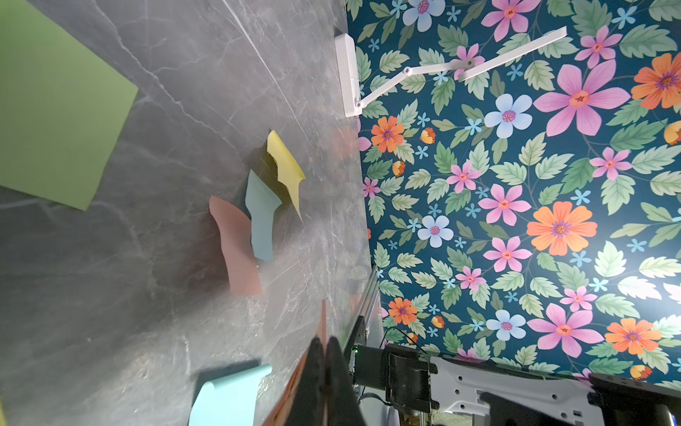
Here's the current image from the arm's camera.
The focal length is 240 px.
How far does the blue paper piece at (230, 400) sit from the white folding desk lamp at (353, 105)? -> 49.2 centimeters
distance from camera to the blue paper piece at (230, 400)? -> 19.5 centimeters
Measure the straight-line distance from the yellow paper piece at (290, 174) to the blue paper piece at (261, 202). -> 6.2 centimeters
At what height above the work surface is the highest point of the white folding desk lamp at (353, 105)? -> 2.4 centimeters
